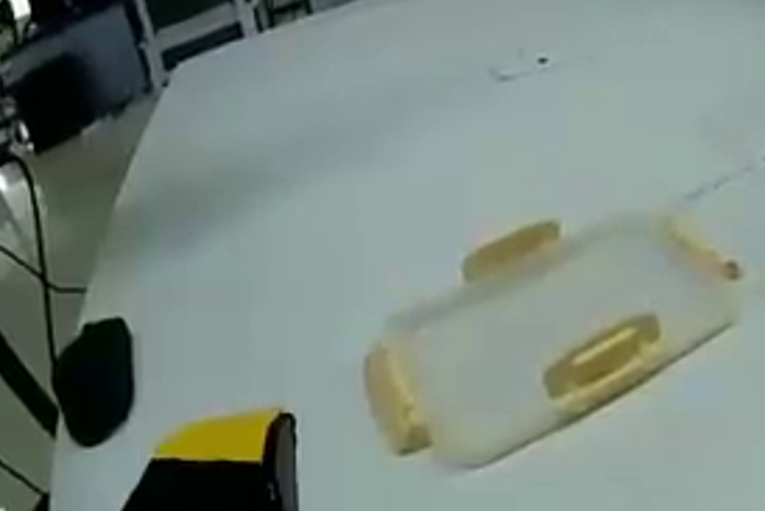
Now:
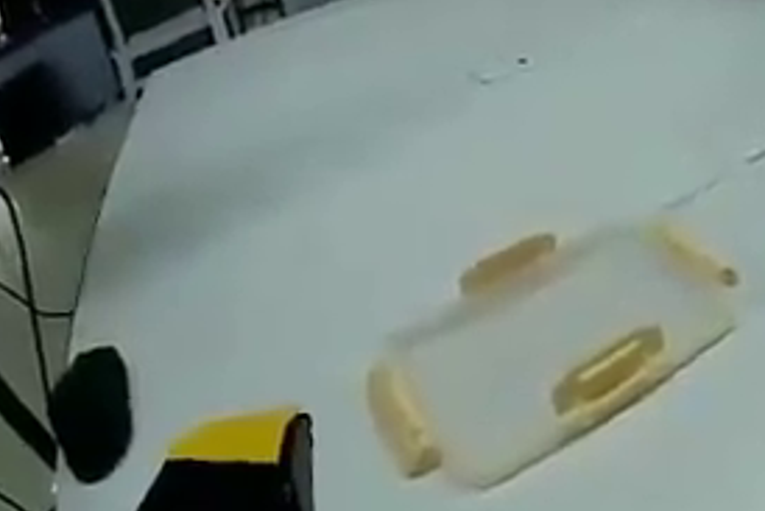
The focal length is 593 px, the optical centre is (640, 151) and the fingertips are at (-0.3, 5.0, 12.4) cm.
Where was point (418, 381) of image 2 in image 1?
[414, 361]
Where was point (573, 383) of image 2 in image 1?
[567, 368]
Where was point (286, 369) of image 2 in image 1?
[287, 347]
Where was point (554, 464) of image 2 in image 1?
[547, 447]
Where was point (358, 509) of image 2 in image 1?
[349, 488]
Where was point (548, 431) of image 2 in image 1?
[542, 414]
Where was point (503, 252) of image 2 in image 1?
[506, 238]
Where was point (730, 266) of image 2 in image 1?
[733, 260]
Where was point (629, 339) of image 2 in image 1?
[624, 326]
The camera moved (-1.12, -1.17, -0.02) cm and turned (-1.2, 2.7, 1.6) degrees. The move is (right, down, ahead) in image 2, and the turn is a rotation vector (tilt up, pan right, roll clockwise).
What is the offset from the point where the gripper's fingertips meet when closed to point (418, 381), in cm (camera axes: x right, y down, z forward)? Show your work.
Same point in image 1: (414, 361)
Lens distortion: too large to triangulate
Estimated depth ≈ 27.6 cm
Right of the camera ≈ -11.5 cm
Down from the camera ≈ 11.9 cm
From the fingertips = (right, down, depth) − fingertips = (-11.5, 11.9, 27.6) − (-0.3, 5.0, 12.4) = (-11.2, 6.9, 15.2) cm
Between the fingers? no
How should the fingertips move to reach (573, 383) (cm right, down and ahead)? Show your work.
Same point in image 1: (567, 368)
Lens distortion: small
With the camera's turn undone = (567, 368) rotated by (1.2, -2.7, -1.6) degrees = (545, 358)
Disparity in x = 545 − 573 = -28 px
Pixels from centre = 545 − 640 = -95 px
Depth = (focal length × move right − pixels from centre × move ahead) ÷ disparity = (593 × (-1.12) − (-95) × (-0.02)) ÷ (-28) = (-664.16 − 1.9) ÷ (-28) = -666.06 ÷ (-28) = 23.8 cm
Right of the camera ≈ -2.9 cm
Down from the camera ≈ 9.9 cm
From the fingertips = (right, down, depth) − fingertips = (-2.9, 9.9, 23.8) − (-0.3, 5.0, 12.4) = (-2.6, 4.9, 11.4) cm
Between the fingers? no
